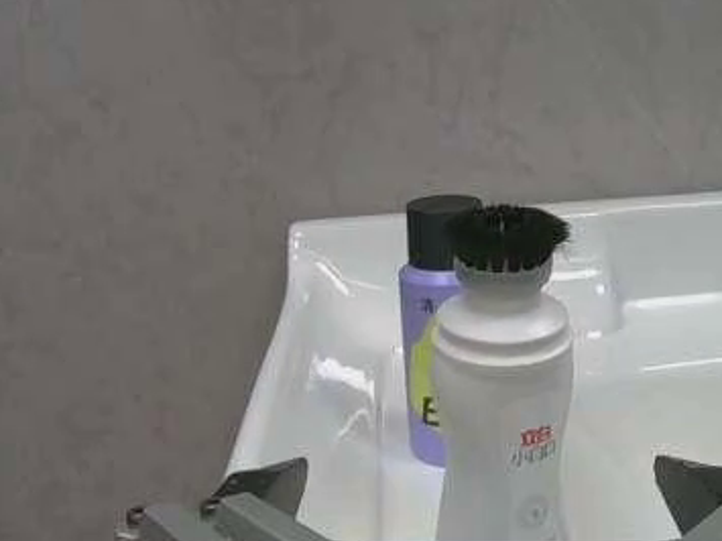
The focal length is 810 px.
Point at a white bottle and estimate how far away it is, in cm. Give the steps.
Position in the image: (505, 361)
Endpoints: (436, 394), (570, 394)
Size in pixels = 570 − 436 = 134 px
Actual size ≈ 3.8 cm
Distance from the camera = focal length × actual size / size in pixels = 810 × 3.8 / 134 = 23.0 cm
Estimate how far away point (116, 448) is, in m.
0.603
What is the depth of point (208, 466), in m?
0.614
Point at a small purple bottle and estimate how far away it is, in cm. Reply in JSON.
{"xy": [428, 281], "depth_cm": 34.9}
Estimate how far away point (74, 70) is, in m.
0.511
